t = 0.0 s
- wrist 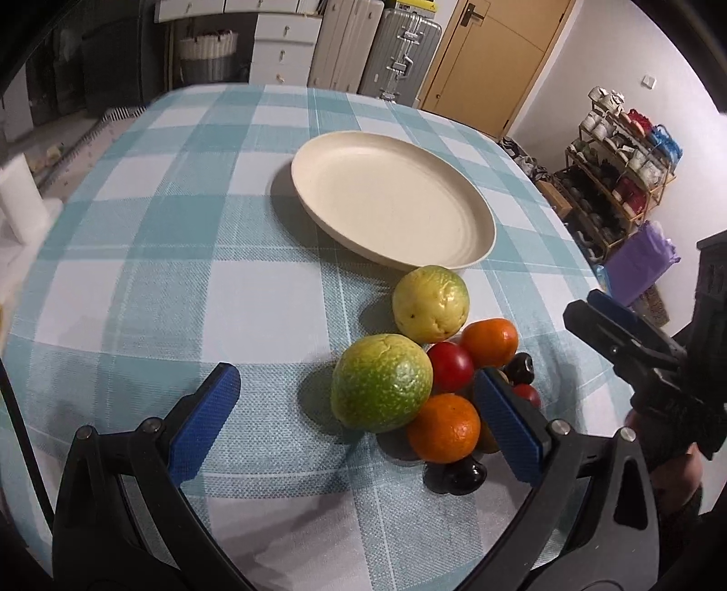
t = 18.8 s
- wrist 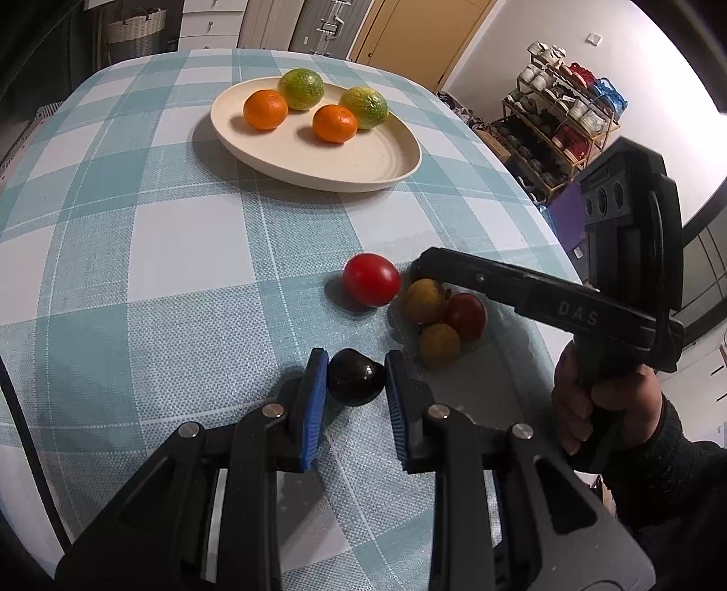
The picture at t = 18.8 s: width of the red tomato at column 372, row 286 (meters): 0.035
